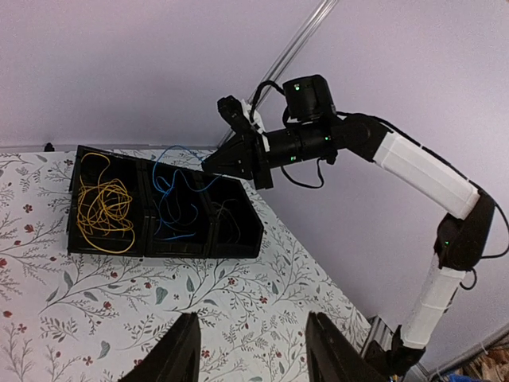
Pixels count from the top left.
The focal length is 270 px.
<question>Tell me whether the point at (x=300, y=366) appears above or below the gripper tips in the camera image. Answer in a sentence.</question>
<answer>The point at (x=300, y=366) appears below the gripper tips in the camera image.</answer>
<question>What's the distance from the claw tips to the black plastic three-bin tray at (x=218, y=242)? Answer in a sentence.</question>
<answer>The gap between the jaw tips and the black plastic three-bin tray at (x=218, y=242) is about 42.2 centimeters.</answer>
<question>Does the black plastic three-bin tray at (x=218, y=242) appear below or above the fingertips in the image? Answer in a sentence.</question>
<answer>In the image, the black plastic three-bin tray at (x=218, y=242) is above the fingertips.</answer>
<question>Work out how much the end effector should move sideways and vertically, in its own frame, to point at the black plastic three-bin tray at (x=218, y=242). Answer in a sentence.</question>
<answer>In the gripper's own frame, pointing the fingers straight at the black plastic three-bin tray at (x=218, y=242) calls for a shift of 6.6 centimeters left and 22.5 centimeters down.</answer>
